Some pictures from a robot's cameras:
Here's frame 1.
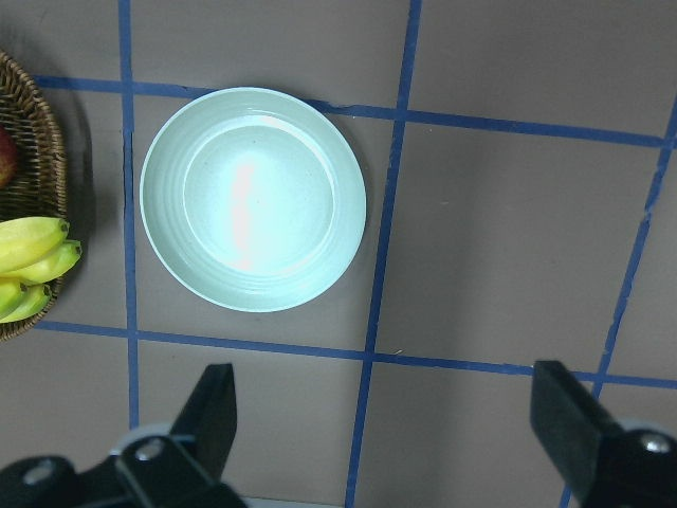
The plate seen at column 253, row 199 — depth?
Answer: 44.3 centimetres.
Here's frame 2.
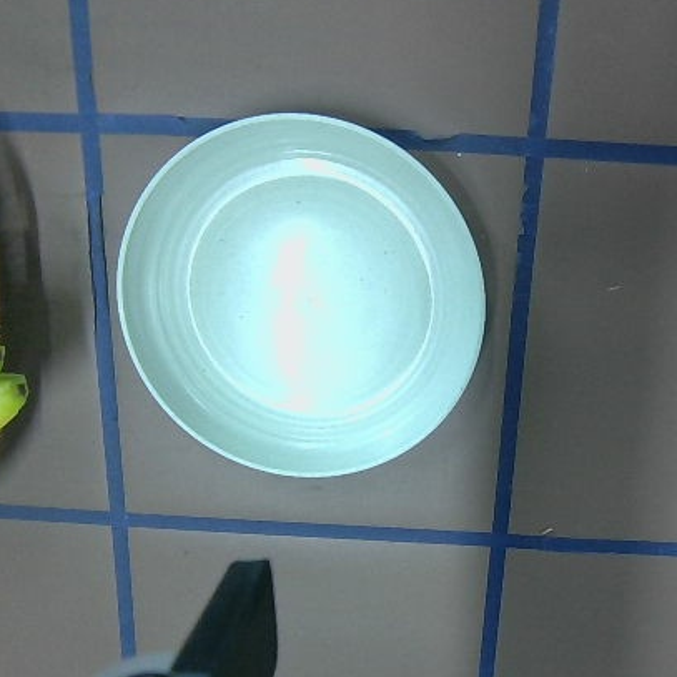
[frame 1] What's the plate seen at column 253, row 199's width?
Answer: Looks like 19.4 centimetres.
